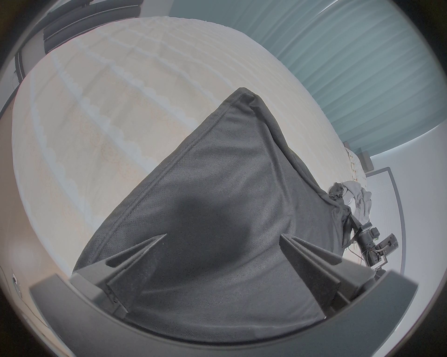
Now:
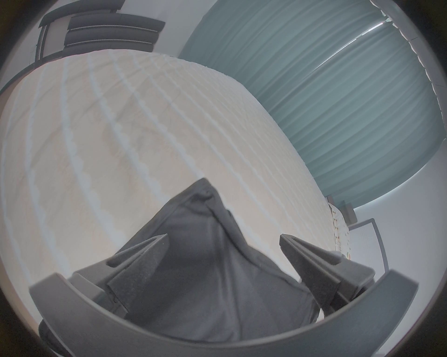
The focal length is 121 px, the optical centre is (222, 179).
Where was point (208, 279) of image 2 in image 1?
[265, 161]
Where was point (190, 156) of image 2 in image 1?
[226, 78]
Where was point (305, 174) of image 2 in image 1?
[321, 115]
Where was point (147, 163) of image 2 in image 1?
[197, 80]
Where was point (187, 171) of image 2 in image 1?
[228, 87]
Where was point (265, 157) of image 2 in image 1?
[283, 90]
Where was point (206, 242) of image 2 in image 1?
[257, 132]
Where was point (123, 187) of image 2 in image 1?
[185, 93]
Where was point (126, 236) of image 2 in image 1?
[197, 122]
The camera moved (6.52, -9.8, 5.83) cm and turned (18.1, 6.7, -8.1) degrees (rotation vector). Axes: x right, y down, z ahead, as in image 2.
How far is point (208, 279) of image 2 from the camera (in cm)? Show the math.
In image 1: (265, 161)
Lens distortion: too large to triangulate
Depth ≈ 13.6 cm
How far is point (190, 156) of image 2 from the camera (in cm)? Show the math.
In image 1: (226, 78)
Lens distortion: too large to triangulate
Depth ≈ 21.7 cm
